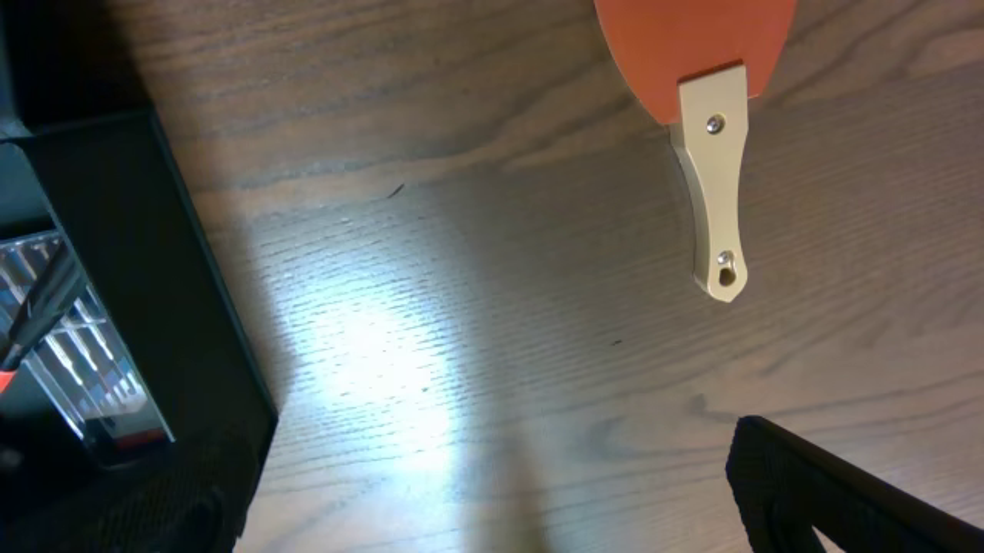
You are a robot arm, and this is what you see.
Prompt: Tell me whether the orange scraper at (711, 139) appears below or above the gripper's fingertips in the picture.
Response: above

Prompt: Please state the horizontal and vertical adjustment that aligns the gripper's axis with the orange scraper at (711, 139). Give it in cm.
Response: right by 10.9 centimetres; up by 3.0 centimetres

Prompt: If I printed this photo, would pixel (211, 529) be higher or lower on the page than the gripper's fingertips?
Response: lower

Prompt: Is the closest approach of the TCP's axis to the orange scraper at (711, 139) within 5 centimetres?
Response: nope

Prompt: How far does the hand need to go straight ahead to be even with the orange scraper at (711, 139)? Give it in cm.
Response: 18.0 centimetres

